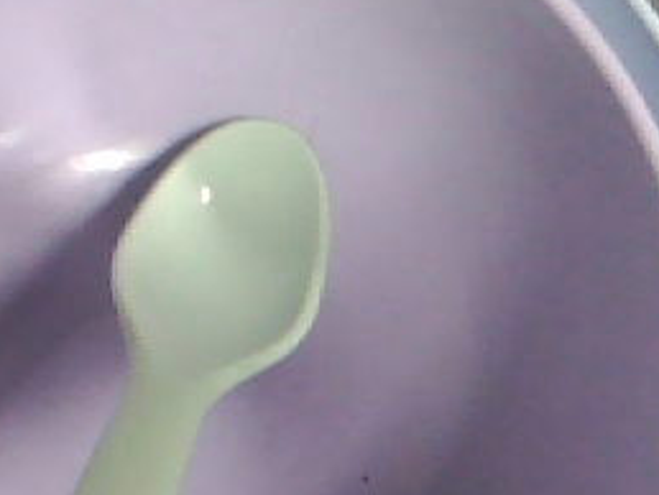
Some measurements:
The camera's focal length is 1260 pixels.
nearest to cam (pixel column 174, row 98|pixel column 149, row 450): pixel column 149, row 450
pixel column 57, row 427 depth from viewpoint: 7.7in
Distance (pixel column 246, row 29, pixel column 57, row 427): 2.7in
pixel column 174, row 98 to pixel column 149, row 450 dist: 2.4in
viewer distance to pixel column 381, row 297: 8.2in
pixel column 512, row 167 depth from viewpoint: 7.7in
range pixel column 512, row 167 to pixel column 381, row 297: 1.2in
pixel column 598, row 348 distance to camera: 7.3in
